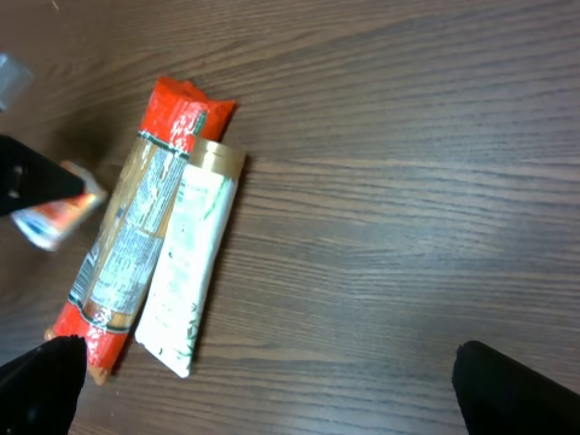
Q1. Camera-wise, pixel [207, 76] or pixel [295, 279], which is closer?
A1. pixel [295, 279]

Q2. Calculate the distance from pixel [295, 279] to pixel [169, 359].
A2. 0.142 m

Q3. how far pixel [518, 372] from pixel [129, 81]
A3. 0.457 m

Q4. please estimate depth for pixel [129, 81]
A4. 0.430 m

